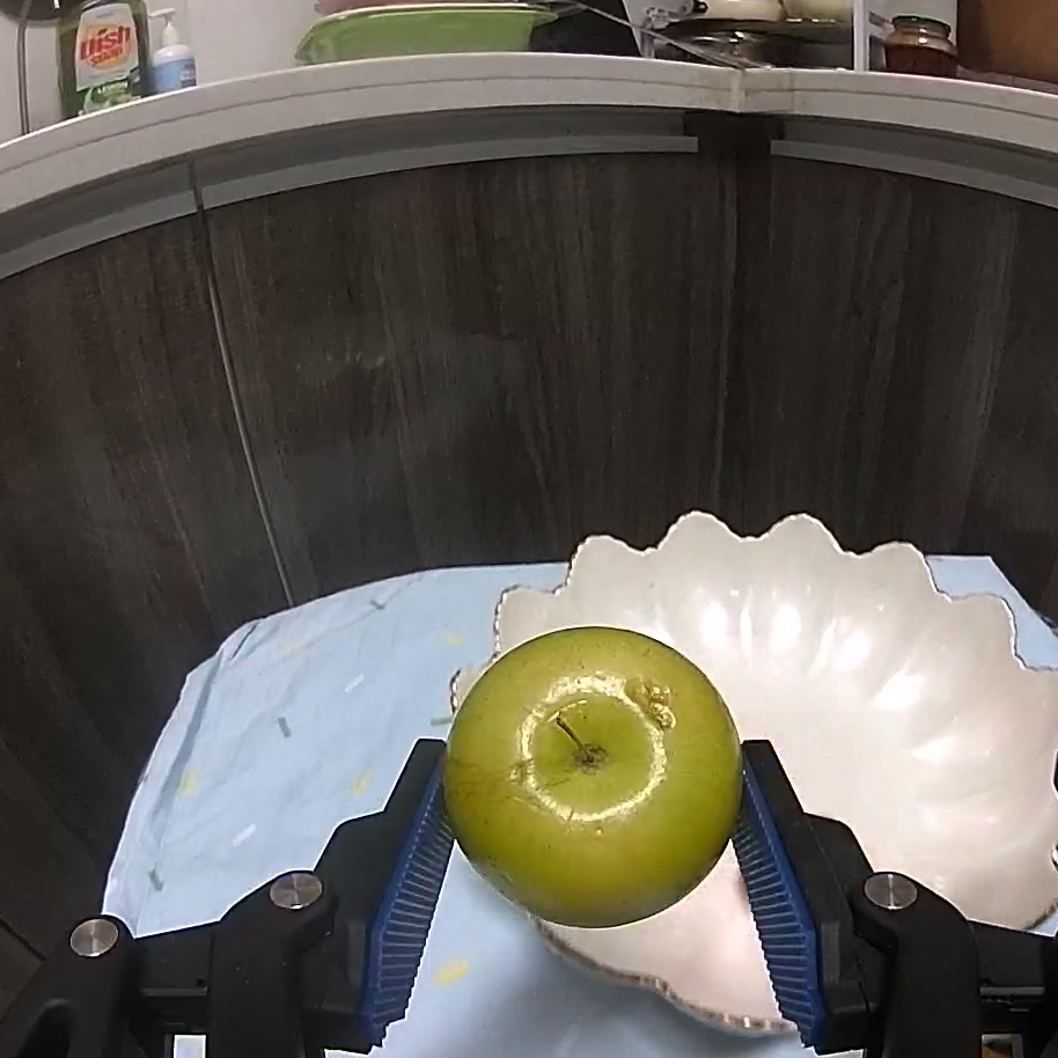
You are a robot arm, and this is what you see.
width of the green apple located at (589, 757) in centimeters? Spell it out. Four centimetres.
